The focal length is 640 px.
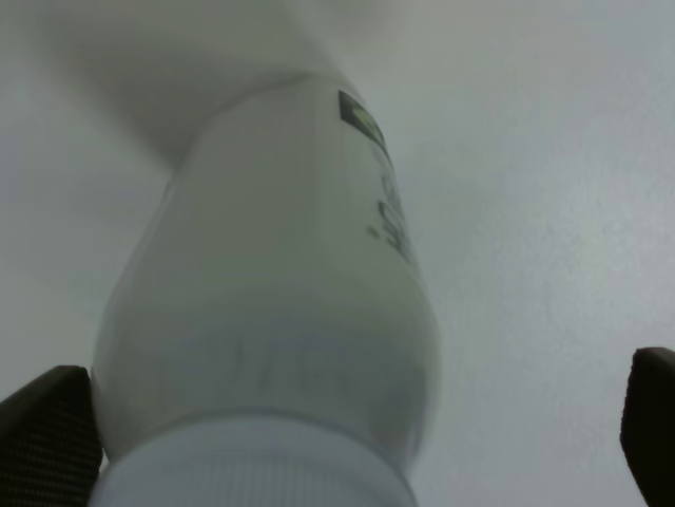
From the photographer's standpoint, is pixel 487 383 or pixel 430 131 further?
pixel 487 383

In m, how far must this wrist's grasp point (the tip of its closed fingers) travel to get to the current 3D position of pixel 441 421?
0.137

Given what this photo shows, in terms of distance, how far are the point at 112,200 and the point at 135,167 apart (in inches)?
0.54

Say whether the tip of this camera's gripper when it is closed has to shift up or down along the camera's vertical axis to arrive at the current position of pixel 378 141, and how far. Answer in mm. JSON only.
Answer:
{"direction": "up", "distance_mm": 59}

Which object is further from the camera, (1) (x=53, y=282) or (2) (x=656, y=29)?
(1) (x=53, y=282)

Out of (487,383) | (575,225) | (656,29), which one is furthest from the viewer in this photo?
(487,383)

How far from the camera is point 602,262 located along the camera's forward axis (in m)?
0.214

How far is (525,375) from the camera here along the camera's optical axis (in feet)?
0.778

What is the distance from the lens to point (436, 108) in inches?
7.30

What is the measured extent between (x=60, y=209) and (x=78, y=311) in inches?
1.48

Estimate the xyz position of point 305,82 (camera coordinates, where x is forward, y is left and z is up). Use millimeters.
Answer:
(178, 10, 47)

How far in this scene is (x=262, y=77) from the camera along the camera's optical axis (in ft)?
0.587

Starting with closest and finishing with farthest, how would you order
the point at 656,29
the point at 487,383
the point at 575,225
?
the point at 656,29, the point at 575,225, the point at 487,383

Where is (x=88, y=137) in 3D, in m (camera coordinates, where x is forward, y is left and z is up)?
(0.186, 0.073, 0.034)

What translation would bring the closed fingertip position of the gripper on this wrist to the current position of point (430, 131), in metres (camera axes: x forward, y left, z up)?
(0.069, -0.023, 0.064)

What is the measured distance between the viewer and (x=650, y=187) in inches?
7.90

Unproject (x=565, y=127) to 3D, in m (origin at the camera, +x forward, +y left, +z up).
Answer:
(0.190, -0.066, 0.037)

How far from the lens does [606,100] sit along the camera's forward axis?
186mm

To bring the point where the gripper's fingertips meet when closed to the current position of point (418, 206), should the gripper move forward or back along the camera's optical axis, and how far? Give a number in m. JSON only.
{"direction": "forward", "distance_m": 0.081}

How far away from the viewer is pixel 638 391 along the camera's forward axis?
116 millimetres

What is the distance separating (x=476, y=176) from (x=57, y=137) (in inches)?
4.85

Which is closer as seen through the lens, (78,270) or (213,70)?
(213,70)

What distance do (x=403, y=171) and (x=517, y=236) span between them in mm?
44

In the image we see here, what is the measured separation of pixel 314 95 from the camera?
0.166 m

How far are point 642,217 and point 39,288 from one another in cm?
19.5

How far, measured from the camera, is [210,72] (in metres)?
0.178
